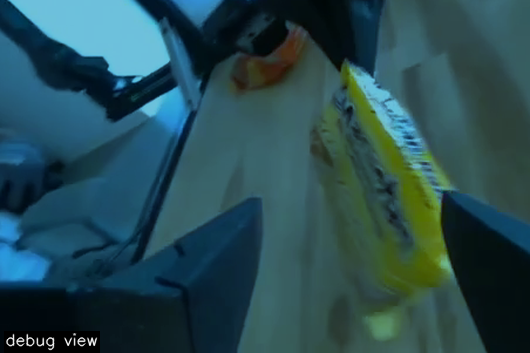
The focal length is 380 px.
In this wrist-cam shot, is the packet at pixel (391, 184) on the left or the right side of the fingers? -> Right.
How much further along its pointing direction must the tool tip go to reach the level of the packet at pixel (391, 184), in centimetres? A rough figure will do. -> 6 cm.
